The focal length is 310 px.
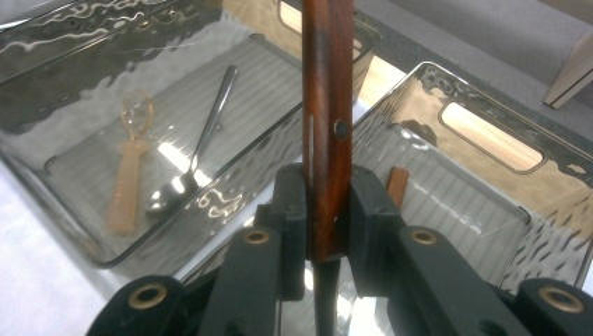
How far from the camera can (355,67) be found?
0.810 ft

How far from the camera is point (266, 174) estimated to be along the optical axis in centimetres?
23.7

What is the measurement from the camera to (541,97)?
1354mm

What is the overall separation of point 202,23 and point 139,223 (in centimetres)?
19.3

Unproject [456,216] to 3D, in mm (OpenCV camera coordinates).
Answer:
(138, 41, 260)

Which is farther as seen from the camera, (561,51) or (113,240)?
(561,51)

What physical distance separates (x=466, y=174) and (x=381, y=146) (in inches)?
3.26

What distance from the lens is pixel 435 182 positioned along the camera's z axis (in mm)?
276

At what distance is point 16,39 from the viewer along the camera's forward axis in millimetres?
314

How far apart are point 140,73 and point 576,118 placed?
1.698m

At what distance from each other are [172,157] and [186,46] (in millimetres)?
112

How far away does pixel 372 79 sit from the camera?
1.129 ft

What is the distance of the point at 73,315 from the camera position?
0.652 feet

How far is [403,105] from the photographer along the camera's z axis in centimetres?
28.6

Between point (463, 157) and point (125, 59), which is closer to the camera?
point (125, 59)

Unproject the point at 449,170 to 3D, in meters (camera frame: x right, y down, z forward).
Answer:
(0.144, 0.002, 0.284)

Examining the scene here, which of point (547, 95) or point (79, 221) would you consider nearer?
point (79, 221)
